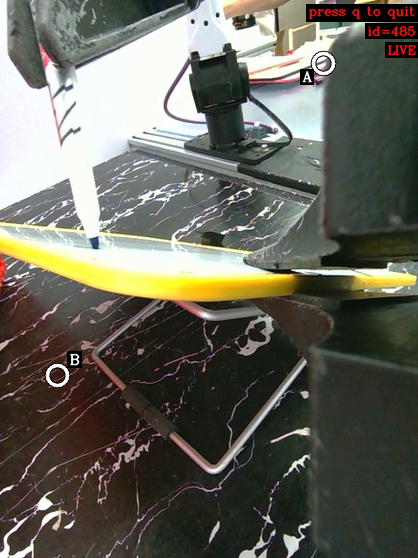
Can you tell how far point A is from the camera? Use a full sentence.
Point A has a depth from the camera of 923 millimetres.

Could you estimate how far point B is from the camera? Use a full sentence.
The camera is separated from point B by 283 millimetres.

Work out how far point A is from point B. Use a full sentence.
distance from point A to point B is roughly 1024 millimetres

